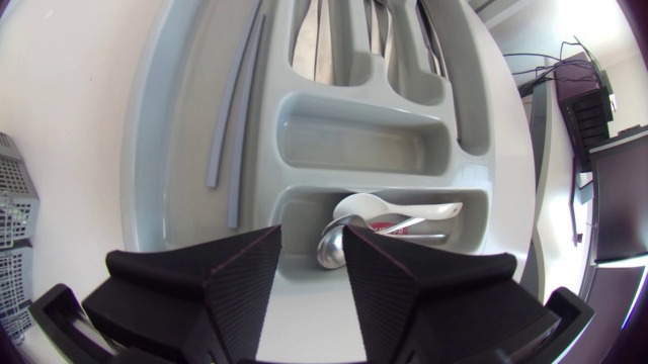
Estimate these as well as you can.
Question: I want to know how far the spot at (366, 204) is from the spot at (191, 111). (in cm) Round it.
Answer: Approximately 14 cm

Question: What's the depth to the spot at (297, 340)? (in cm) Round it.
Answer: Approximately 15 cm

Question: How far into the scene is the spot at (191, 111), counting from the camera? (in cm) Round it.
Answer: Approximately 15 cm

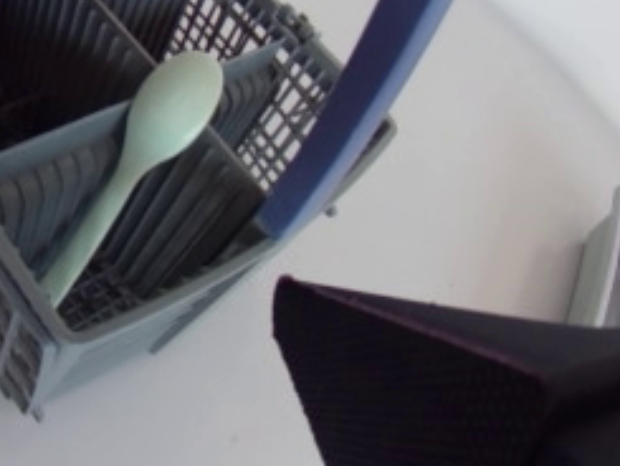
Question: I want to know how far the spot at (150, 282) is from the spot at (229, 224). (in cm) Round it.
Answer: Approximately 6 cm

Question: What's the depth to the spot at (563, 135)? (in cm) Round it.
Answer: Approximately 58 cm

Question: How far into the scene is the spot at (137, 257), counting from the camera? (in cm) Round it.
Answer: Approximately 24 cm

